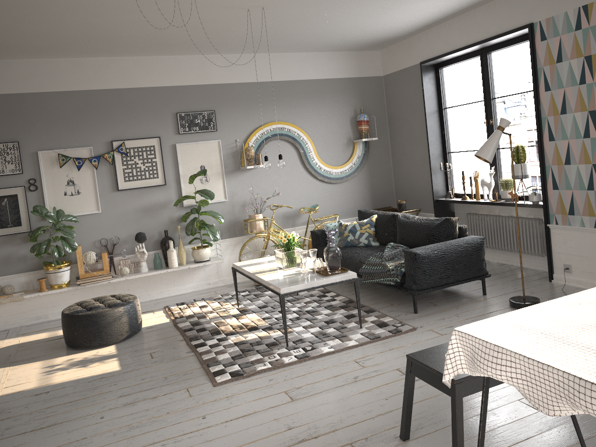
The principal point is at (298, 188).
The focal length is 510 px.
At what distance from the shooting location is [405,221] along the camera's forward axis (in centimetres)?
570

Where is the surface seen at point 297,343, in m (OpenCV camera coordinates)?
(0.00, 1.29, 4.28)

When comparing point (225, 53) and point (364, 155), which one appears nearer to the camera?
point (225, 53)

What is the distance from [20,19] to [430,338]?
4.37 meters

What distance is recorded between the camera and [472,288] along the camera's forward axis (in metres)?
5.33

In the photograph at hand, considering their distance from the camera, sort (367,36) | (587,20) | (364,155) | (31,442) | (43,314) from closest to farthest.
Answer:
(31,442) → (587,20) → (43,314) → (367,36) → (364,155)

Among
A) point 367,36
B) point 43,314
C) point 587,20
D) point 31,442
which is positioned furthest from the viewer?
point 367,36

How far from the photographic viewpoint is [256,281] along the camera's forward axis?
15.5ft

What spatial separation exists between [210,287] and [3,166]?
2.80 meters

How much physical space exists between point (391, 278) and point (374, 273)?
0.96ft

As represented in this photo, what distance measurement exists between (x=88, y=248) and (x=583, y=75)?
5.57 metres

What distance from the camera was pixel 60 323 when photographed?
18.9 feet

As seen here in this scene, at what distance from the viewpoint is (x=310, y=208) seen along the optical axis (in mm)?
6989

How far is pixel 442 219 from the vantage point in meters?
5.25

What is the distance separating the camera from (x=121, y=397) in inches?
144

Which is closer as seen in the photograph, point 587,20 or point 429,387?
point 429,387

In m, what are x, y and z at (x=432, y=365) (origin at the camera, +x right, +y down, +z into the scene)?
(0.67, 0.87, 2.54)

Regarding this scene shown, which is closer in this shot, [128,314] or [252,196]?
[128,314]

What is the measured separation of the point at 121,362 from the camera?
14.2 feet

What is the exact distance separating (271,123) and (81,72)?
242cm

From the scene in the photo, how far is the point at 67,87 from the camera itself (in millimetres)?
6019

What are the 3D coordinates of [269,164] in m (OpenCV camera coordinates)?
(-0.28, -0.23, 4.94)

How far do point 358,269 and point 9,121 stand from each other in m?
4.23
